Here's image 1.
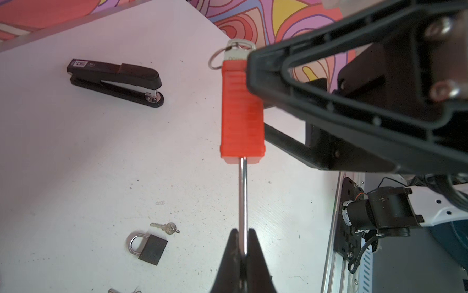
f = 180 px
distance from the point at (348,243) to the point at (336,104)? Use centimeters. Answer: 47.7
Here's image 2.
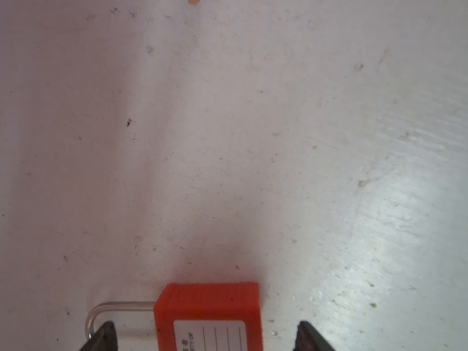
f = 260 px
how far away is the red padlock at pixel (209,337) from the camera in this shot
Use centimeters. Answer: 10.4
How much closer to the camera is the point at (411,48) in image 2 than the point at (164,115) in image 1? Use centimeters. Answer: 26.5
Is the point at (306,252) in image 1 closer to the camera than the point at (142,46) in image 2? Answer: no
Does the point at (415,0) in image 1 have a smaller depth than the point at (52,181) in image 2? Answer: yes
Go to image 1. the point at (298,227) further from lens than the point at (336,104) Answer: yes
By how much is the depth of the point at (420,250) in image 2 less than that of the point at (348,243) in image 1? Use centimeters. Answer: 29.5
